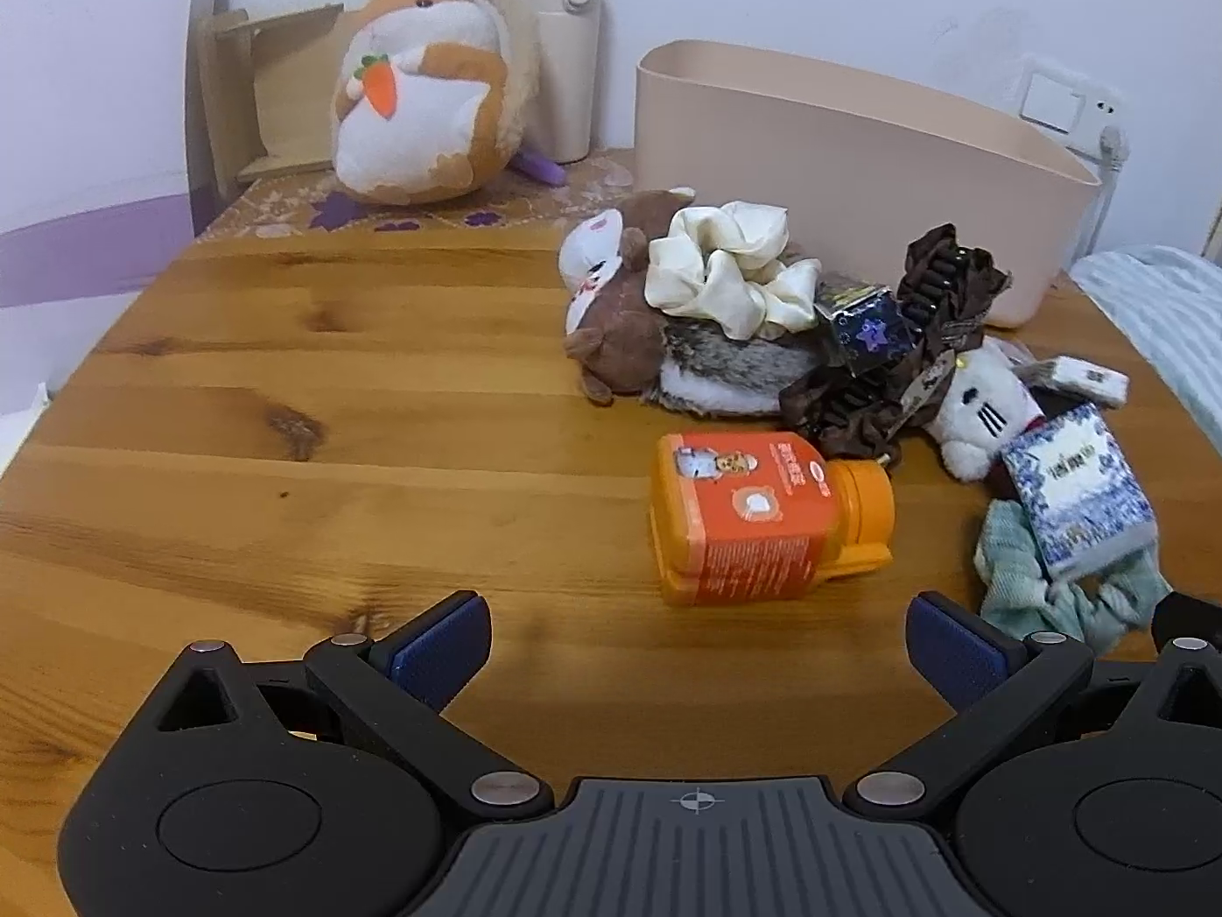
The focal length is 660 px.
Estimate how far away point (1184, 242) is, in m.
0.69
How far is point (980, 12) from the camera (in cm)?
49.9
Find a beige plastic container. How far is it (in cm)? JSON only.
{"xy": [867, 158], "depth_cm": 32.7}
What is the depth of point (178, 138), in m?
0.40
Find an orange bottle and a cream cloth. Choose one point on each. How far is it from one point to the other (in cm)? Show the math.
Orange bottle: at (751, 515), depth: about 20.8 cm
Cream cloth: at (717, 265), depth: about 25.6 cm
Offset in the image plane: about 9.4 cm
Depth offset = 25.6 - 20.8 = 4.8 cm
Total distance = sqrt(offset in the image plane^2 + depth offset^2) = sqrt(9.4^2 + 4.8^2) = 10.6 cm
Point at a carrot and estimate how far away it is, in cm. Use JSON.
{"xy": [376, 75], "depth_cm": 34.9}
